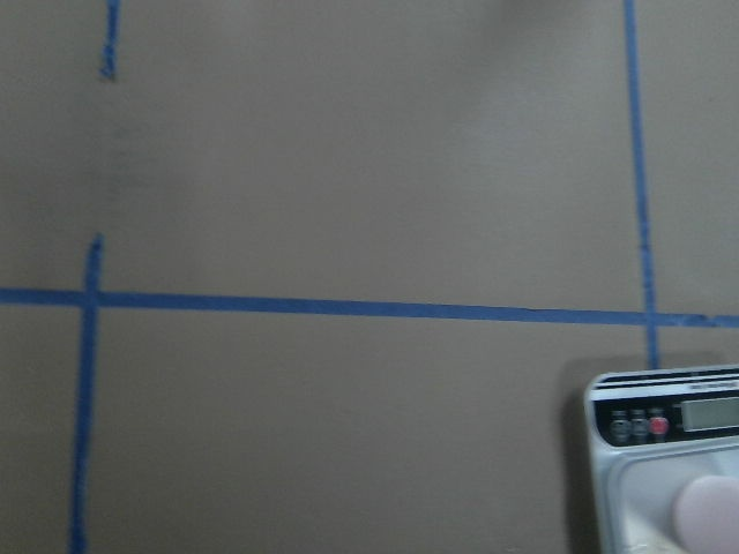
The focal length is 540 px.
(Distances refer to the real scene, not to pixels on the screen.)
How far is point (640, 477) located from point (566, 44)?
0.328 m

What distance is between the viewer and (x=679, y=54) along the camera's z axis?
445 millimetres

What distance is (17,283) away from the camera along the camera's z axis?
0.337m

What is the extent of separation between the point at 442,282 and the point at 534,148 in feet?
0.420

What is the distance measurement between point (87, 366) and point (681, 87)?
19.54 inches

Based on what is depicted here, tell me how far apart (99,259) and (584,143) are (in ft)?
1.187

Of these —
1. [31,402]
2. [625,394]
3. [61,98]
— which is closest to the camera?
[31,402]

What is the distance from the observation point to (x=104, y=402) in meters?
0.339

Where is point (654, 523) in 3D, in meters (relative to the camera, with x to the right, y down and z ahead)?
(0.191, 0.163, 0.359)

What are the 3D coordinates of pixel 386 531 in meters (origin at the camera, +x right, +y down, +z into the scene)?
(0.011, 0.169, 0.360)

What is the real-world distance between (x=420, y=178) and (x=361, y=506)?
0.232m

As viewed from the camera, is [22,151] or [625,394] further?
[625,394]

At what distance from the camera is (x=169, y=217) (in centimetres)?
35.8

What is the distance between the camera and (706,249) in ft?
1.403

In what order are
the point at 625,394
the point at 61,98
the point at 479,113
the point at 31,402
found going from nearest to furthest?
1. the point at 31,402
2. the point at 61,98
3. the point at 625,394
4. the point at 479,113

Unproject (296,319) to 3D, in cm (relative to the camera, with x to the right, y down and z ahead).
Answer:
(-5.0, 2.7, 36.6)

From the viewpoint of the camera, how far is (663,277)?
0.418 m

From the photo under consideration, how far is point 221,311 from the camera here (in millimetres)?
358

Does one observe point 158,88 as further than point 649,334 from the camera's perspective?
No

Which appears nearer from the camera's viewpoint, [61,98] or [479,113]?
[61,98]

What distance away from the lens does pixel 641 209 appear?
1.383ft

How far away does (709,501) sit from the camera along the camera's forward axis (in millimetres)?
353

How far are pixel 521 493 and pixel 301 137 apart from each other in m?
0.295
